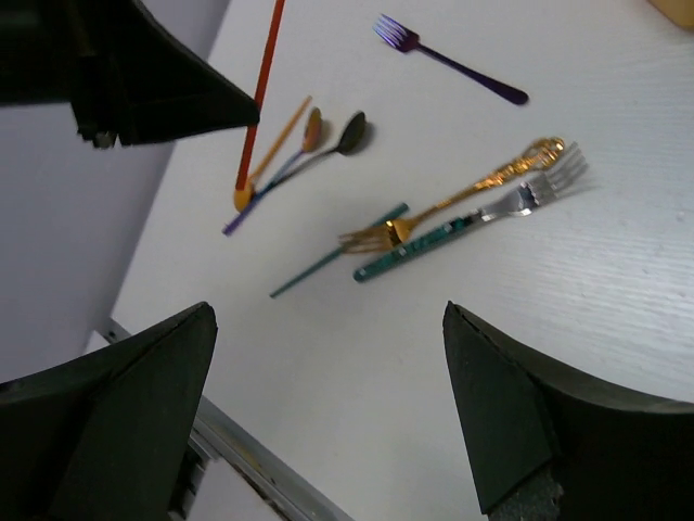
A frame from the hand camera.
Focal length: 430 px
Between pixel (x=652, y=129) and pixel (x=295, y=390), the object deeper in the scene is pixel (x=295, y=390).
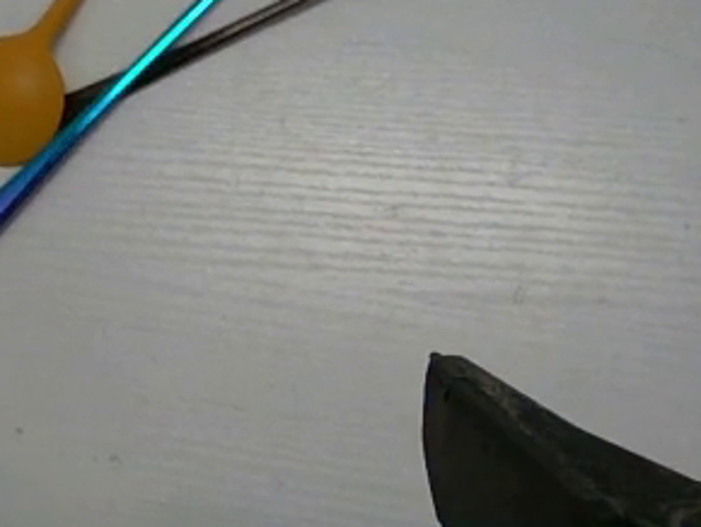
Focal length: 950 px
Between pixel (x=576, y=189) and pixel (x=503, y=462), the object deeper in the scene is pixel (x=576, y=189).
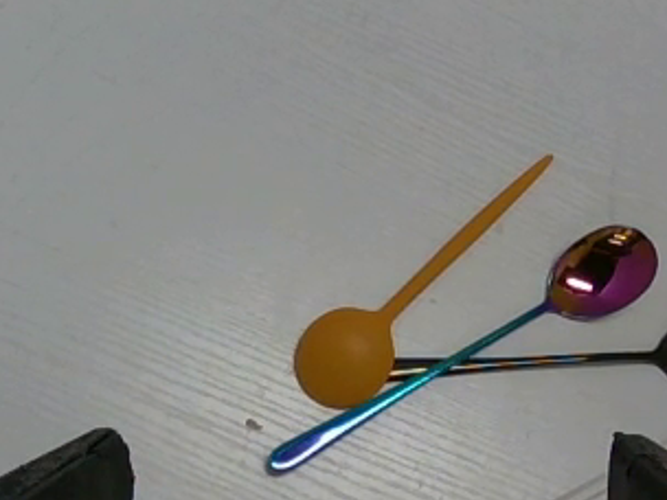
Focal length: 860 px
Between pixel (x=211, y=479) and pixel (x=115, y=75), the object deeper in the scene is pixel (x=115, y=75).
